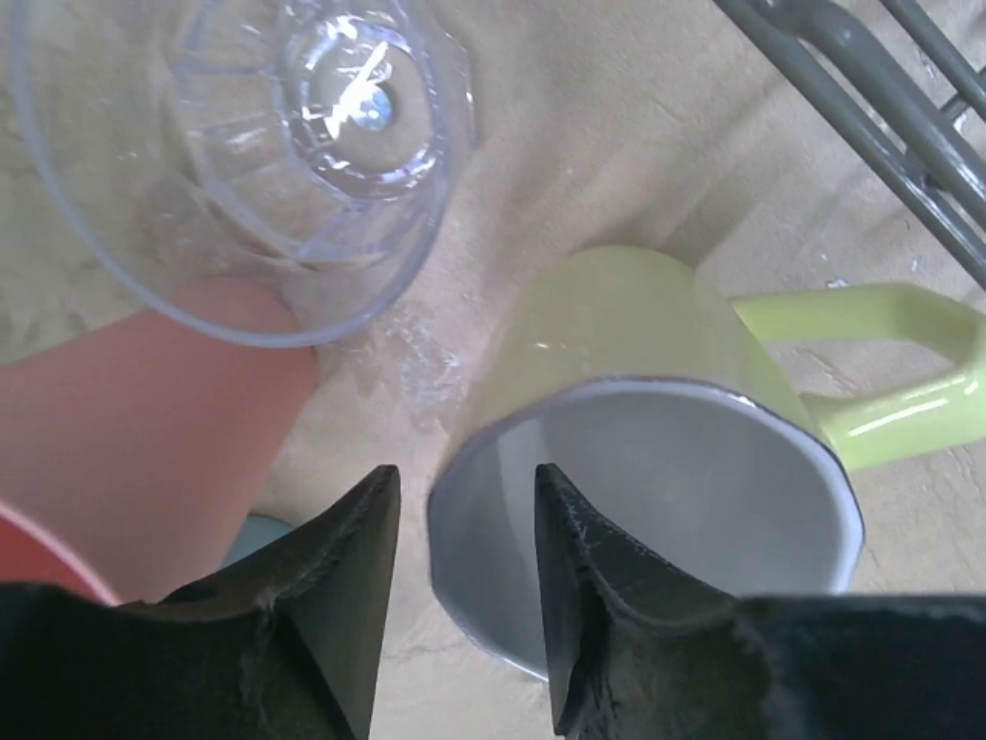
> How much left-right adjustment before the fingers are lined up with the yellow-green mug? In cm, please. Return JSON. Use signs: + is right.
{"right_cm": 3.0}
